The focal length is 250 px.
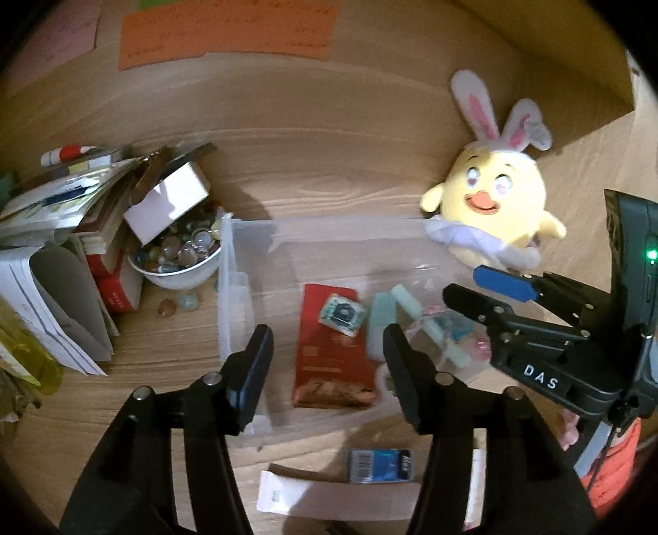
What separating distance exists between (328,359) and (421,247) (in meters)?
0.171

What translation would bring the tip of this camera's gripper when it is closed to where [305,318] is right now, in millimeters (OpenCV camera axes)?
(-20, 10, 86)

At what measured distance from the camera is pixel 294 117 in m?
0.225

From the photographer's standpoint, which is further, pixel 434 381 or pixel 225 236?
pixel 225 236

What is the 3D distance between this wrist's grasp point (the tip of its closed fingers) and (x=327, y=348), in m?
0.061

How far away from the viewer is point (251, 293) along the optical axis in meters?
0.235

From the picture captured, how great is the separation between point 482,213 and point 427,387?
0.266 meters

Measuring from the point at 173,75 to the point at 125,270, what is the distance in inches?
7.15

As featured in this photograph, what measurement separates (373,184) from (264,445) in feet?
1.028

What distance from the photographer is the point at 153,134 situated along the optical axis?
176 millimetres

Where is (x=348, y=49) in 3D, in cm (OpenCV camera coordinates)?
(2.0, -22.0, 18.5)

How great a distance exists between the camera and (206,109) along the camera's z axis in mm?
185

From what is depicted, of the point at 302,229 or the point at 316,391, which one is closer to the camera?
the point at 316,391

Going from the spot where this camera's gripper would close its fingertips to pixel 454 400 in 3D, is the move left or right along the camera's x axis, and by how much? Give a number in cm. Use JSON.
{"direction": "right", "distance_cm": 3.9}

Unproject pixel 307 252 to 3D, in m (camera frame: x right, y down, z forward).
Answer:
(-0.019, -0.013, 0.230)

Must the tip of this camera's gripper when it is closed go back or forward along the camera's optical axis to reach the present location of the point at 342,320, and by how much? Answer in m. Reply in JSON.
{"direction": "forward", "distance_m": 0.079}

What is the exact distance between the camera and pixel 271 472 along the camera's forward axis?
0.406ft

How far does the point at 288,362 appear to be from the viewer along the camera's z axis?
19.3 centimetres

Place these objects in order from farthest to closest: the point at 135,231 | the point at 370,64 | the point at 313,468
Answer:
the point at 370,64 > the point at 135,231 > the point at 313,468

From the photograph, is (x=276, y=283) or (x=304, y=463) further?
(x=276, y=283)

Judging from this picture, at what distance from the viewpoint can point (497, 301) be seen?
136 mm

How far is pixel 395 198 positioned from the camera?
35.0cm

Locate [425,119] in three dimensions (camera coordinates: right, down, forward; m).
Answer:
(0.126, -0.191, 0.271)

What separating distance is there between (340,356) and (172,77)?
0.284 m

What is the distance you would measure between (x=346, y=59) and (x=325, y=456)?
0.350 m

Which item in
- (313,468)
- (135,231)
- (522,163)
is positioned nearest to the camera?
(313,468)

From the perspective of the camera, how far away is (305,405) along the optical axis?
14.7cm
